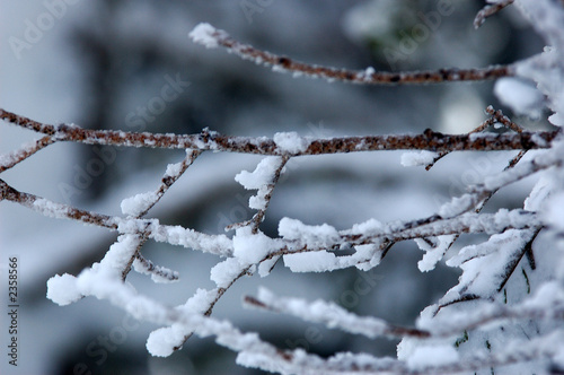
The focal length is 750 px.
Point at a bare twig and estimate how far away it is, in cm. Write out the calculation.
Position in the image: (343, 73)
Edges: (192, 37), (512, 73)
Apparent size = sqrt((512 - 192)^2 + (73 - 37)^2) = 322 px
Physical size ≈ 12.6 cm
Depth = focal length * physical size / apparent size = 750 * 12.6 / 322 = 29.3 cm
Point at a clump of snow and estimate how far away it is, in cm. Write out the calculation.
Position in the image: (308, 233)
Edges: (279, 227), (337, 238)
Apparent size = sqrt((337 - 279)^2 + (238 - 227)^2) = 59 px
Physical size ≈ 2.9 cm
Depth = focal length * physical size / apparent size = 750 * 2.9 / 59 = 36.9 cm
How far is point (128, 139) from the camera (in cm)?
36.0
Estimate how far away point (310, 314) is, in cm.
27.3
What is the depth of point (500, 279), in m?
0.427
